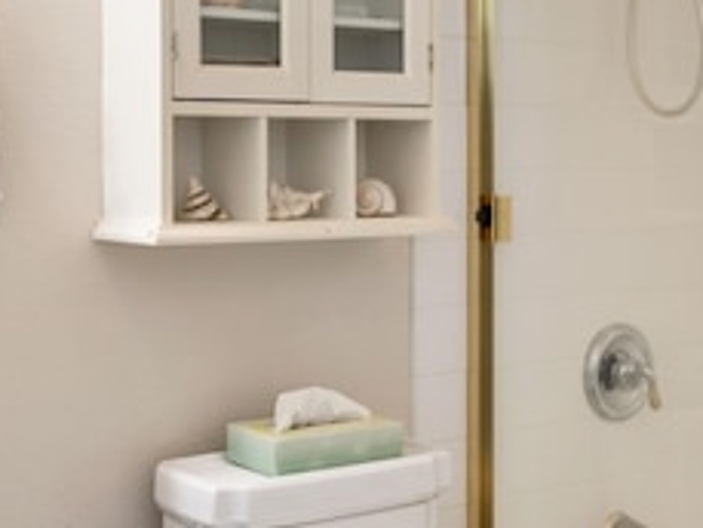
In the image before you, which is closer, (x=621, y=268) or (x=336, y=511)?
(x=336, y=511)

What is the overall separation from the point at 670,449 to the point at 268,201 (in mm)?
859

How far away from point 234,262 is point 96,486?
401mm

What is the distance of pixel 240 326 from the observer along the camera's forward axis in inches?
80.4

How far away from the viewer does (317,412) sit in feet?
6.37

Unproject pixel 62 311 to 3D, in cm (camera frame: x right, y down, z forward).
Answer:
(-41, 7, 184)

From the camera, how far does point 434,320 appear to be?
2.30 m

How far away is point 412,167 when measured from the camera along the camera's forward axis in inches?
80.6

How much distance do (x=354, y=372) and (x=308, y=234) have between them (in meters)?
0.39

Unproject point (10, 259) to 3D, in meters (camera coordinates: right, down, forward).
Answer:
(-0.47, -0.01, 1.79)

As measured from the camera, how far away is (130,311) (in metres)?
1.91

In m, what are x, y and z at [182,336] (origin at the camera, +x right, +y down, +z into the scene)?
(-0.26, 0.11, 1.97)

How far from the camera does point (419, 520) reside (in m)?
1.98

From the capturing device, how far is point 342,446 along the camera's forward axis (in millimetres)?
1920

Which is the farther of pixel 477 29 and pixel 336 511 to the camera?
pixel 477 29

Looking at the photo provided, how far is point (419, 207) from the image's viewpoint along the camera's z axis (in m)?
2.04

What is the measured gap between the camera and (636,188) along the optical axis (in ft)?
7.44

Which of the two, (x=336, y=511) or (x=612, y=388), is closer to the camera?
(x=336, y=511)

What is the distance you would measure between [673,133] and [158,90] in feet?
3.02

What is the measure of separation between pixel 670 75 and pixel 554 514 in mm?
765

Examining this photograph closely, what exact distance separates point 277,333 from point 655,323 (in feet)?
2.12
